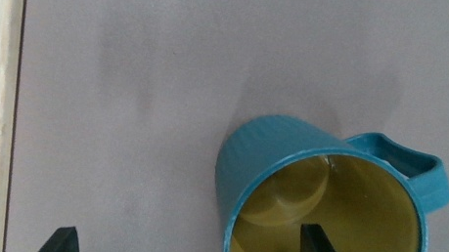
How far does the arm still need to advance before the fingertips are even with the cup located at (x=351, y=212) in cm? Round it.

5 centimetres from the fingertips.

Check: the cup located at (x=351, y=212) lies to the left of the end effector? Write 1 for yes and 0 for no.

0

